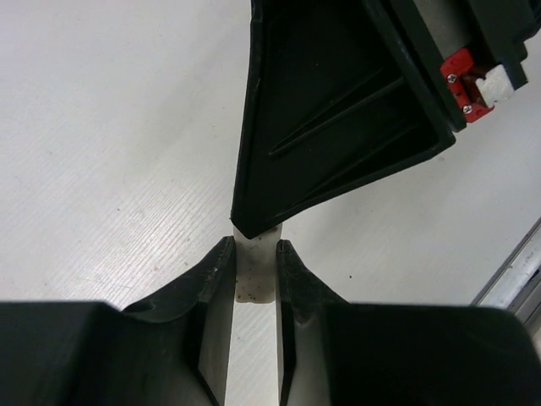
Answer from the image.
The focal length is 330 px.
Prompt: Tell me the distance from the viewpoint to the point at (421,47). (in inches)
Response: 3.2 in.

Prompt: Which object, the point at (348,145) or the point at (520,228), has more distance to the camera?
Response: The point at (520,228).

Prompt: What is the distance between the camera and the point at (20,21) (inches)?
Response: 11.8 in.

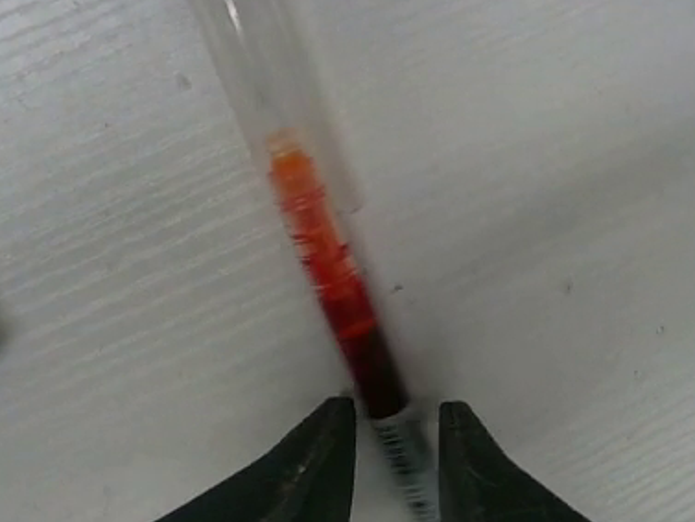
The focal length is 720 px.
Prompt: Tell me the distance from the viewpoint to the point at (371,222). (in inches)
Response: 5.5 in.

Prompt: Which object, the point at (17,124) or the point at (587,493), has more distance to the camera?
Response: The point at (587,493).

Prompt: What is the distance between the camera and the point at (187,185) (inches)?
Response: 5.4 in.

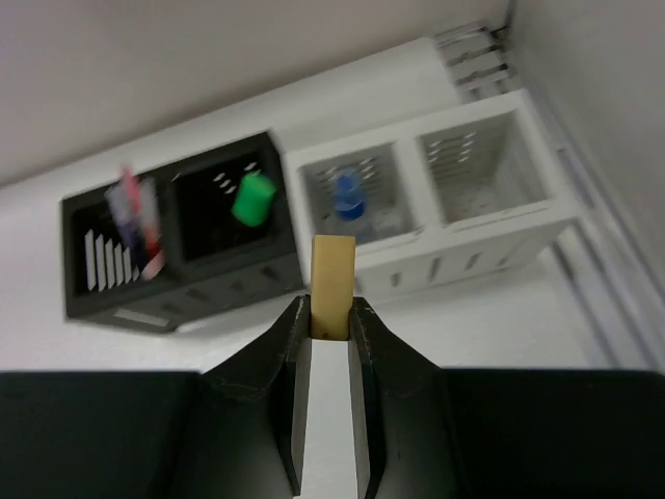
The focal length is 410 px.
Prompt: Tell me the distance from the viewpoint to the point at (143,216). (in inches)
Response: 12.7 in.

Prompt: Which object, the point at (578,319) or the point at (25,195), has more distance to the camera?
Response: The point at (25,195).

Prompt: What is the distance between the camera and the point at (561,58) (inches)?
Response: 17.1 in.

